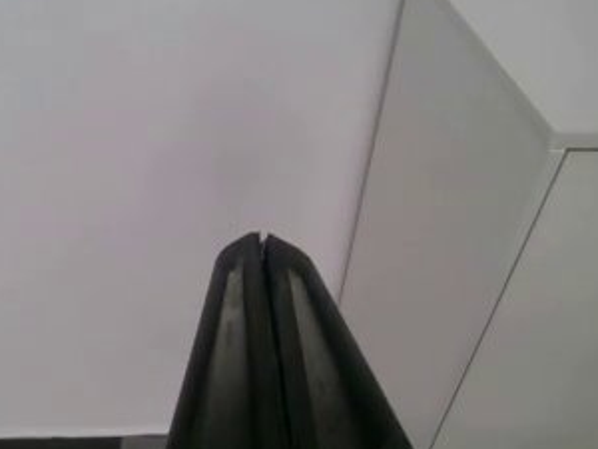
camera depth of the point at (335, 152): 63 centimeters
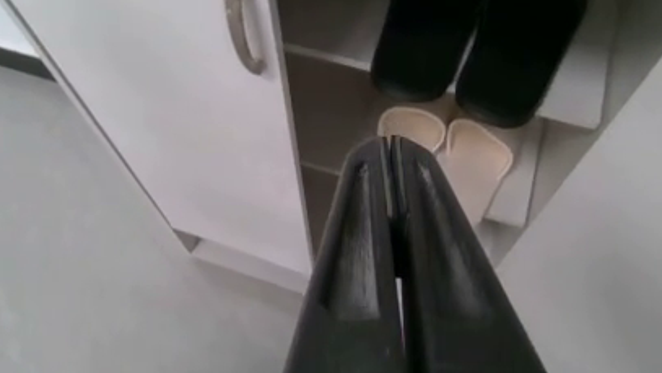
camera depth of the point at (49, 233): 105 centimeters
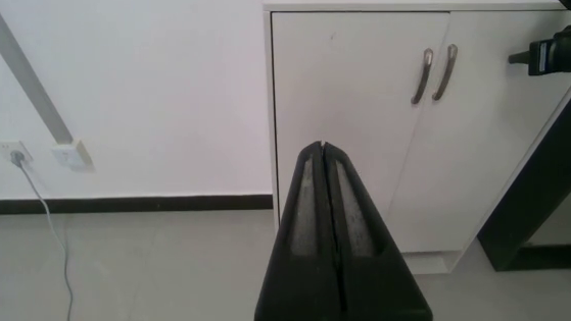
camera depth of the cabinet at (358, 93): 49 centimeters
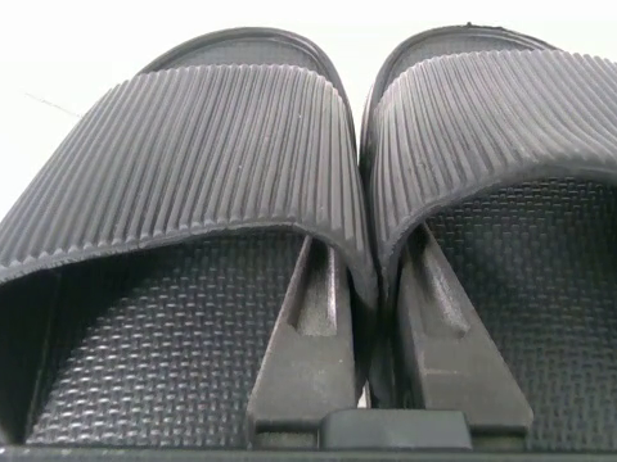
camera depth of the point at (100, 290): 17 centimeters
